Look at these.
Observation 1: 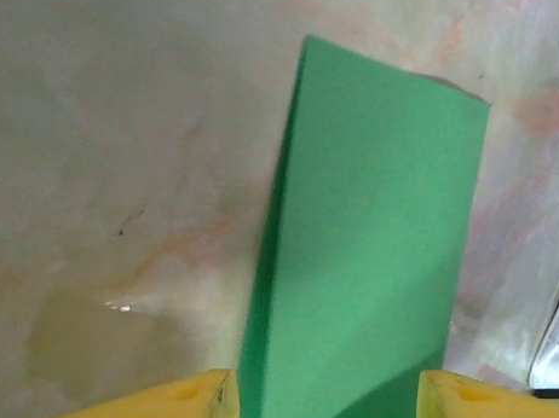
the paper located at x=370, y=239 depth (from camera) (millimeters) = 127
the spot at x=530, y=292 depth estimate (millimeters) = 319
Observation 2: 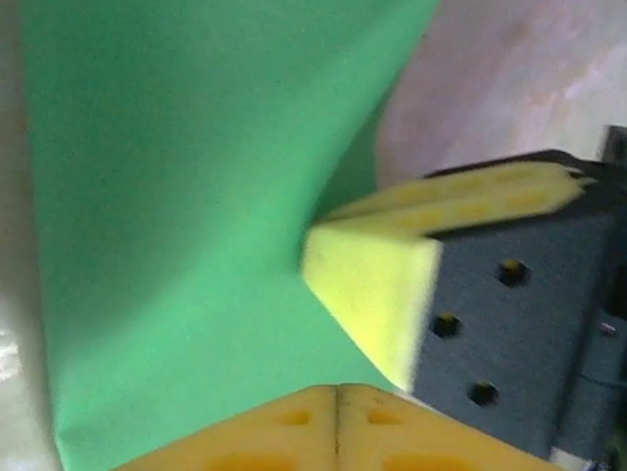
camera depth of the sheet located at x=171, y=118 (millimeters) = 119
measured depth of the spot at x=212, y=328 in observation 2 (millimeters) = 141
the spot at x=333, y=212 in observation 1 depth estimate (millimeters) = 113
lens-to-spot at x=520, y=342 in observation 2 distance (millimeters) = 127
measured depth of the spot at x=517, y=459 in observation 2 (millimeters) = 69
